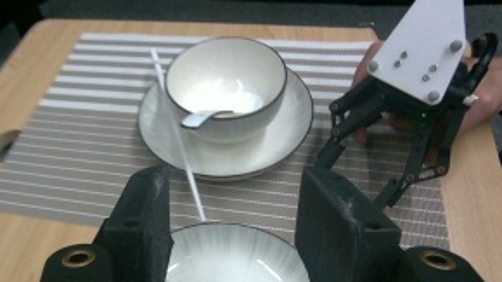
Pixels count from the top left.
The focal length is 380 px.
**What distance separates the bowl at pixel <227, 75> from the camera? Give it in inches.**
~15.6 in

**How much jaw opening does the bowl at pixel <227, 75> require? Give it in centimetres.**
~11.2 cm

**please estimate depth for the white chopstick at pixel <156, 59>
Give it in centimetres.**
~43.3 cm

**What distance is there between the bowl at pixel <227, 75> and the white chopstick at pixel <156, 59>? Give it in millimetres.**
~92 mm

